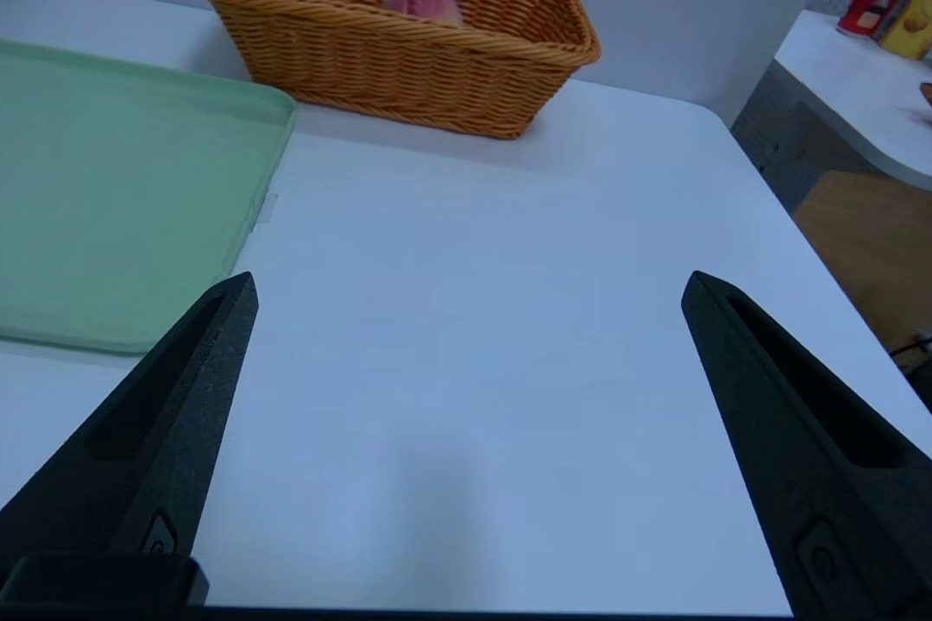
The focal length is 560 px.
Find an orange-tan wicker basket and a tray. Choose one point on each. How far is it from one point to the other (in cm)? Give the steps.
Orange-tan wicker basket: pixel (467, 78), depth ~ 41.4 cm
Tray: pixel (67, 169), depth ~ 34.0 cm
Difference in the image plane ~ 26.5 cm
Depth difference = 41.4 - 34.0 = 7.4 cm
Distance = sqrt(difference in the image plane**2 + depth difference**2) = sqrt(26.5**2 + 7.4**2) = 27.5 cm
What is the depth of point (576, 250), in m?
0.376
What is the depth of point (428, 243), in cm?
35.5
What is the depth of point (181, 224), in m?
0.324
